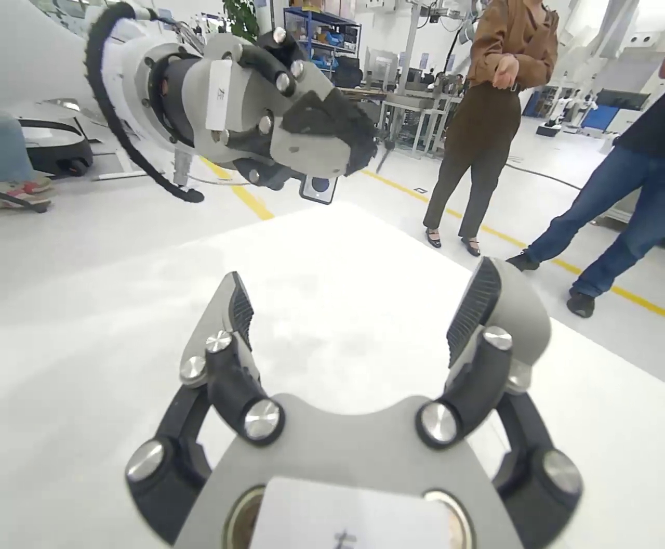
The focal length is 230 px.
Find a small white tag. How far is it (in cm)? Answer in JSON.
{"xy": [220, 69], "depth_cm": 13.5}
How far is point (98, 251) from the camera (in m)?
1.268
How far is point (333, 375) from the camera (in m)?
0.266
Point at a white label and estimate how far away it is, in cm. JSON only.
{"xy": [301, 513], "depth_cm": 4.3}
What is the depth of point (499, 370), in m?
0.064
